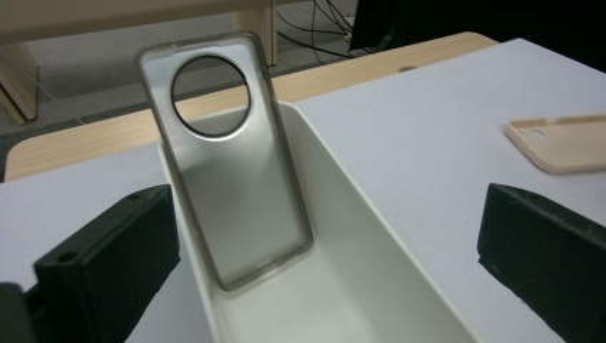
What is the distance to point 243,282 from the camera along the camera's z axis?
8.85 inches

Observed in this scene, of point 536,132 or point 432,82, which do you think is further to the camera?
point 432,82

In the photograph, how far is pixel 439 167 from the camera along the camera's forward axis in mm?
323

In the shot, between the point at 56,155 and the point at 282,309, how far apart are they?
0.31 metres

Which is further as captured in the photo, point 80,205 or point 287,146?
point 80,205

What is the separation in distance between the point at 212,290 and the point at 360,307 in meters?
0.10

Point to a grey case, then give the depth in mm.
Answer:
(226, 160), 211 mm

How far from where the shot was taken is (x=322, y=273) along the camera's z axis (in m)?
0.23

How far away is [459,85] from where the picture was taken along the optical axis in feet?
1.45

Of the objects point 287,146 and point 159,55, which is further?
point 287,146

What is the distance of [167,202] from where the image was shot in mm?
84

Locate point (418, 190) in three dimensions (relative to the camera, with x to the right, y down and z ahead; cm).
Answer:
(11.3, 1.9, 30.0)

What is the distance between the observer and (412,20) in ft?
4.48

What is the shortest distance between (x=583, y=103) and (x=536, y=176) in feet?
0.64

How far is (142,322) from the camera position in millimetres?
208

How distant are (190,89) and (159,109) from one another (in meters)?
1.53

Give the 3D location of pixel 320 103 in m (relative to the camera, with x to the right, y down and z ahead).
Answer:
(0.025, -0.086, 0.394)

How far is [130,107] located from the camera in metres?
1.47
